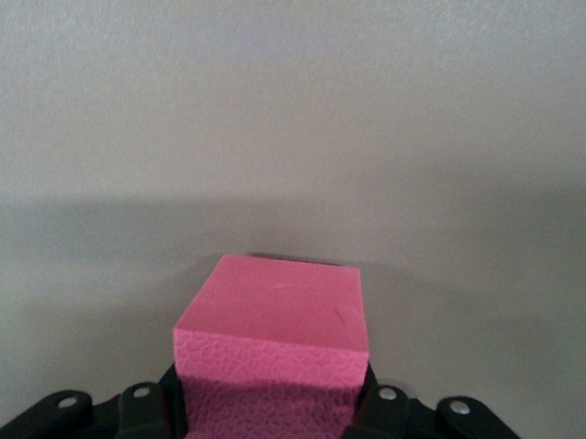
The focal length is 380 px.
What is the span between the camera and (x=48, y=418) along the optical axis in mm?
100

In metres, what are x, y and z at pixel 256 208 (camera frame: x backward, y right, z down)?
(-0.180, -0.017, -0.005)

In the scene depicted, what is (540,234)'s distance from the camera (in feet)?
0.575

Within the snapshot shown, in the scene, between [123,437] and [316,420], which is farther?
[316,420]

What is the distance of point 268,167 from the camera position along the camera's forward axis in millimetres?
174

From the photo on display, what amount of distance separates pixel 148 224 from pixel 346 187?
9.6 centimetres

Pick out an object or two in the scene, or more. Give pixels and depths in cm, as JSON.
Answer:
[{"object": "red-pink block", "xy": [273, 324], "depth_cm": 12.0}]

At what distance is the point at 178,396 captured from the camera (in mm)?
123

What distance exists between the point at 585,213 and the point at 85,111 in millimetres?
230

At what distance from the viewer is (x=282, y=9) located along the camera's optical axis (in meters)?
0.156

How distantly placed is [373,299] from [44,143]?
0.171 metres

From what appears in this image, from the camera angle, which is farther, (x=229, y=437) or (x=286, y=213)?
(x=286, y=213)

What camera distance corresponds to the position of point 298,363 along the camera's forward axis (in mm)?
114

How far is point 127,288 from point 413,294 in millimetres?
144

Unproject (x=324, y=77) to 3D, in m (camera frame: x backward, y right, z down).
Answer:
(-0.162, 0.013, -0.060)

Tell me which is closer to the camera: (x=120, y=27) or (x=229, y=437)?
(x=229, y=437)

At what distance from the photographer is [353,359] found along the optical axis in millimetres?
113

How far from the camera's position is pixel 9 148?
179mm
